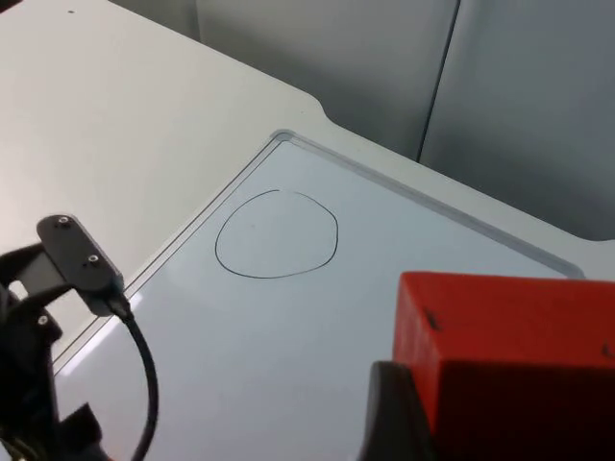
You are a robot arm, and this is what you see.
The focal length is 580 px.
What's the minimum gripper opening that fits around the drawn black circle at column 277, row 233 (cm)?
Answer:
13.3 cm
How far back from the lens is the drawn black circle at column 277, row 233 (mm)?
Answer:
643 mm
